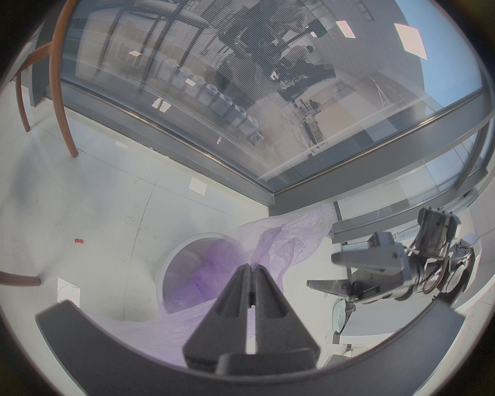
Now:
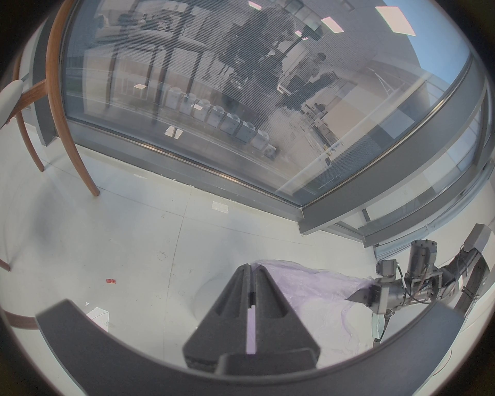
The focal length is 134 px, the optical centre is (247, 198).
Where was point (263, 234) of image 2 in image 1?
[232, 213]
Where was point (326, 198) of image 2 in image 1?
[298, 188]
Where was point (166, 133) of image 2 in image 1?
[153, 104]
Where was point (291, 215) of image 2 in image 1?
[262, 199]
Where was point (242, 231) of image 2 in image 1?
[211, 207]
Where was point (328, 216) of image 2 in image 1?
[297, 206]
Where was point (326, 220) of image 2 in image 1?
[296, 208]
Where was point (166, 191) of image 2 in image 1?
[141, 159]
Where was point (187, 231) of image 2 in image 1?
[156, 199]
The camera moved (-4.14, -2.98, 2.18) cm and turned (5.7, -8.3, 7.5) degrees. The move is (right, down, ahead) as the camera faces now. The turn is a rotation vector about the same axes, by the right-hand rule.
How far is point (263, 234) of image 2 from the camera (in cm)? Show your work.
Match in image 1: (232, 213)
Lens distortion: small
With the camera's turn undone = (232, 213) rotated by (-5.7, 8.3, -7.5) degrees = (254, 227)
Parallax in x = 254 - 263 = -9 px, too small to triangulate
Estimated depth ≈ 63.7 cm
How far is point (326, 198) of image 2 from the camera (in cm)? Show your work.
Match in image 1: (298, 188)
Lens distortion: too large to triangulate
Estimated depth ≈ 67.2 cm
